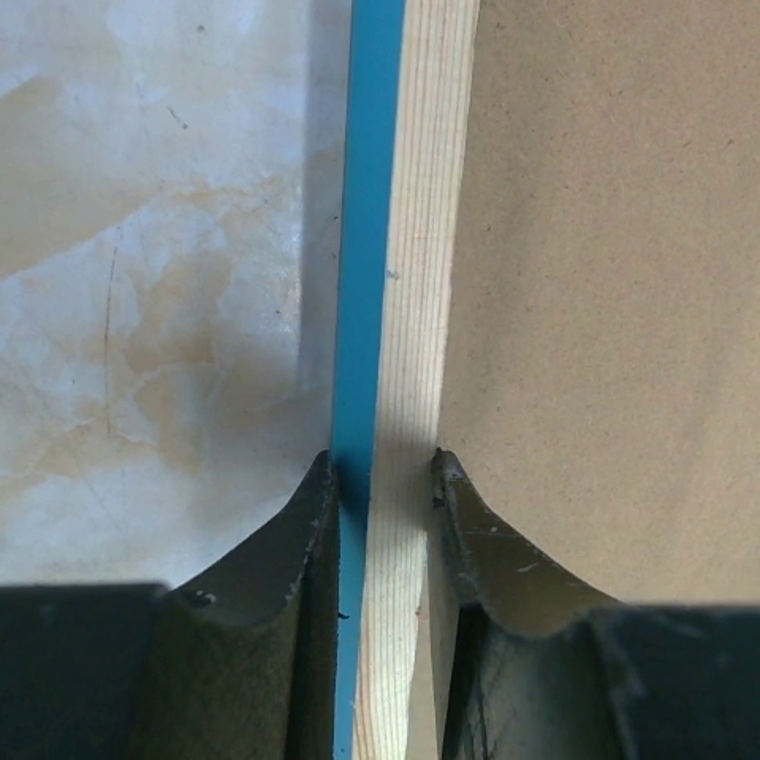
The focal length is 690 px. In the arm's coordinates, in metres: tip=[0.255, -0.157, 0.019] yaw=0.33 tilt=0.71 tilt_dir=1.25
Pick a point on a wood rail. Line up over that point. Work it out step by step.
Wood rail: pixel (412, 238)
Going straight down, the gripper lands at: (388, 469)
Offset right in the image ≈ 0.004 m
Offset up in the image ≈ 0.049 m
Image right, in the arm's axes = (cos(yaw), sin(yaw)) = (cos(0.33), sin(0.33)) = (0.946, 0.324)
Image up, in the arm's axes = (-sin(yaw), cos(yaw)) = (-0.324, 0.946)
Move = offset right × image right + offset up × image up = 0.004 × (0.946, 0.324) + 0.049 × (-0.324, 0.946) = (-0.012, 0.048) m
Goal = tip + move = (0.255, -0.157) + (-0.012, 0.048) = (0.243, -0.109) m
Length of the move = √((-0.012)² + 0.048²) = 0.049 m
Lined up before the move (within 0.02 m)? 0.049 ≥ 0.02, so no
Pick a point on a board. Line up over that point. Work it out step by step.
Board: pixel (735, 285)
Going straight down, the gripper lands at: (388, 469)
Offset right in the image ≈ 0.104 m
Offset up in the image ≈ 0.031 m
Image right, in the arm's axes = (cos(yaw), sin(yaw)) = (cos(0.33), sin(0.33)) = (0.946, 0.324)
Image up, in the arm's axes = (-sin(yaw), cos(yaw)) = (-0.324, 0.946)
Move = offset right × image right + offset up × image up = 0.104 × (0.946, 0.324) + 0.031 × (-0.324, 0.946) = (0.088, 0.063) m
Goal = tip + move = (0.255, -0.157) + (0.088, 0.063) = (0.343, -0.094) m
Length of the move = √(0.088² + 0.063²) = 0.108 m
Lined up before the move (within 0.02 m)? 0.108 ≥ 0.02, so no
